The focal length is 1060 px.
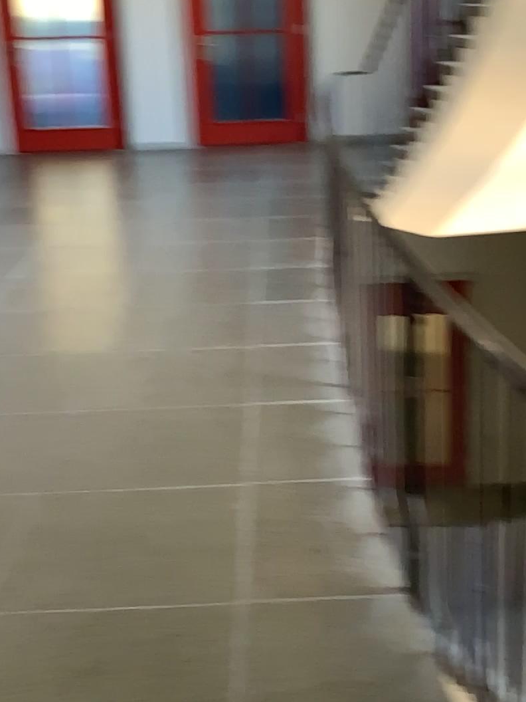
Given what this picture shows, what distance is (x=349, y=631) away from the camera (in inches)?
107

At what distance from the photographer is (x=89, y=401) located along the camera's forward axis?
4.20 meters

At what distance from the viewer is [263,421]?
156 inches

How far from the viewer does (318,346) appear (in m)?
4.62

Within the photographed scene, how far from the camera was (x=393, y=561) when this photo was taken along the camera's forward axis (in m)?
3.03

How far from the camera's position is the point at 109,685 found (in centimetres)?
255

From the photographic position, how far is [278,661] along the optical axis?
261 centimetres

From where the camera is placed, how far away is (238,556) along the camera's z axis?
3075 mm

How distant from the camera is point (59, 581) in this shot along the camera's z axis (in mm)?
2984
